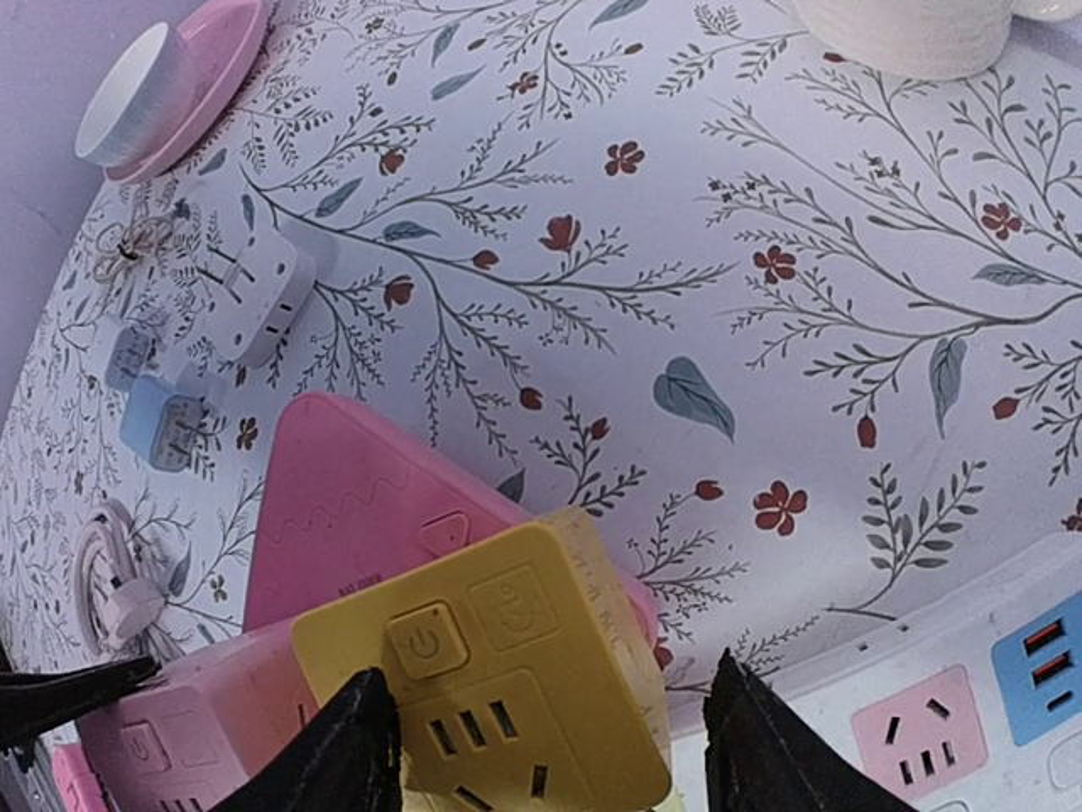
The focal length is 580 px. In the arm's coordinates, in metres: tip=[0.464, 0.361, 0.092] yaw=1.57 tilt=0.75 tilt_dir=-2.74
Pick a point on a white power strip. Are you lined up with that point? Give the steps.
White power strip: at (956, 702)
Where the gripper would land, going straight down: (551, 697)
Offset right in the image ~ 0.091 m
Offset up in the image ~ -0.024 m
Image right, in the arm's axes = (cos(yaw), sin(yaw)) = (cos(1.57), sin(1.57)) = (0.001, 1.000)
Image up, in the arm's axes = (-sin(yaw), cos(yaw)) = (-1.000, 0.001)
Move = offset right * image right + offset up * image up = 0.091 * (0.001, 1.000) + (-0.024) * (-1.000, 0.001) = (0.024, 0.091) m
New position = tip + move = (0.464, 0.361) + (0.024, 0.091) = (0.488, 0.452) m
Distance to move = sqrt(0.024**2 + 0.091**2) = 0.094 m
Lined up (within 0.02 m)? 0.094 >= 0.02, so no
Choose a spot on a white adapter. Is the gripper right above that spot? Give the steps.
White adapter: at (264, 288)
Where the gripper would land, going straight down: (551, 697)
Offset right in the image ~ -0.168 m
Offset up in the image ~ 0.143 m
Image right, in the arm's axes = (cos(yaw), sin(yaw)) = (cos(1.57), sin(1.57)) = (0.001, 1.000)
Image up, in the arm's axes = (-sin(yaw), cos(yaw)) = (-1.000, 0.001)
Move = offset right * image right + offset up * image up = -0.168 * (0.001, 1.000) + 0.143 * (-1.000, 0.001) = (-0.143, -0.168) m
New position = tip + move = (0.464, 0.361) + (-0.143, -0.168) = (0.321, 0.193) m
Distance to move = sqrt((-0.143)**2 + (-0.168)**2) = 0.221 m
Lined up (within 0.02 m)? 0.221 >= 0.02, so no
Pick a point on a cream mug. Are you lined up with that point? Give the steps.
Cream mug: at (907, 38)
Where the gripper would land, going straight down: (551, 697)
Offset right in the image ~ 0.122 m
Offset up in the image ~ 0.190 m
Image right, in the arm's axes = (cos(yaw), sin(yaw)) = (cos(1.57), sin(1.57)) = (0.001, 1.000)
Image up, in the arm's axes = (-sin(yaw), cos(yaw)) = (-1.000, 0.001)
Move = offset right * image right + offset up * image up = 0.122 * (0.001, 1.000) + 0.190 * (-1.000, 0.001) = (-0.190, 0.122) m
New position = tip + move = (0.464, 0.361) + (-0.190, 0.122) = (0.274, 0.483) m
Distance to move = sqrt((-0.190)**2 + 0.122**2) = 0.226 m
Lined up (within 0.02 m)? 0.226 >= 0.02, so no
